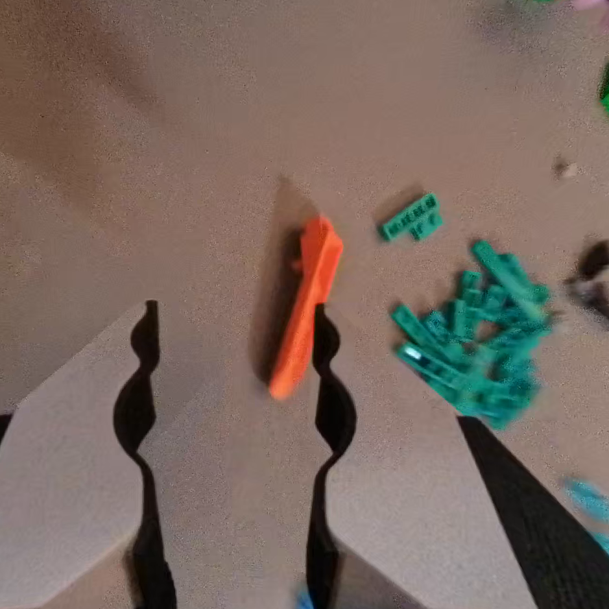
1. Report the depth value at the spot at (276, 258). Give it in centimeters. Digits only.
21.5
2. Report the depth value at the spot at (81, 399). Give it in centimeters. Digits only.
9.2
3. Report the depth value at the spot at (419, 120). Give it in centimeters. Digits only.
25.4
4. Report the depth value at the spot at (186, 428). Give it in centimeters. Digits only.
19.1
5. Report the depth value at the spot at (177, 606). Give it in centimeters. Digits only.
18.3
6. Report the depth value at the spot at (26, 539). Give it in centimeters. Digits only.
6.4
